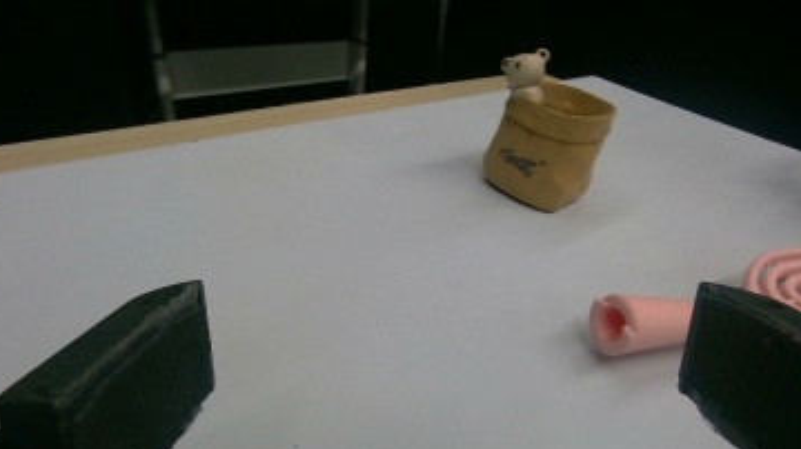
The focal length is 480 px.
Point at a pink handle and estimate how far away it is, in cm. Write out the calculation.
Position in the image: (637, 323)
Opposite edges: (641, 298), (641, 350)
Apparent size = 350 − 298 = 52 px
Real size ≈ 2.5 cm
Distance from the camera = focal length × real size / apparent size = 480 × 2.5 / 52 = 23.1 cm
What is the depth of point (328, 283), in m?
0.276
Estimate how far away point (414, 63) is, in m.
2.204
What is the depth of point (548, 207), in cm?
36.8
